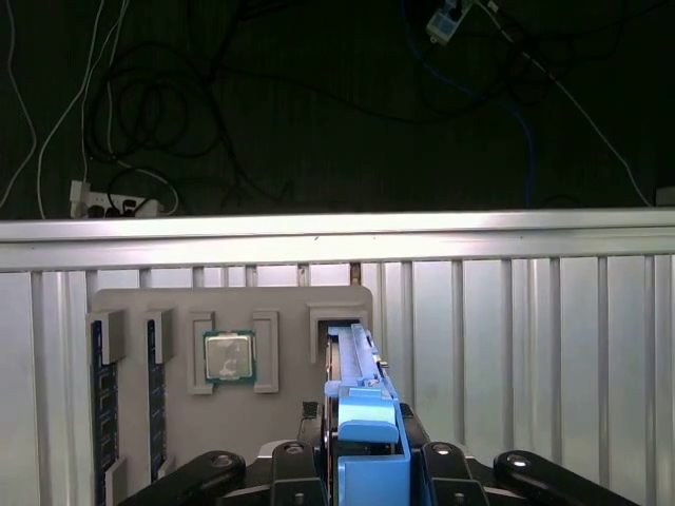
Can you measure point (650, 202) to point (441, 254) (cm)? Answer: They're about 120.1 cm apart.
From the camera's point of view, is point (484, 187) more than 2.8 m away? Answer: no
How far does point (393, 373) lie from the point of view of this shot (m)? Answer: Looks like 0.326 m.
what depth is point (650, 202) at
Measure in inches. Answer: 46.8 in or so.
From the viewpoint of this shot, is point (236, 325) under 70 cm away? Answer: yes
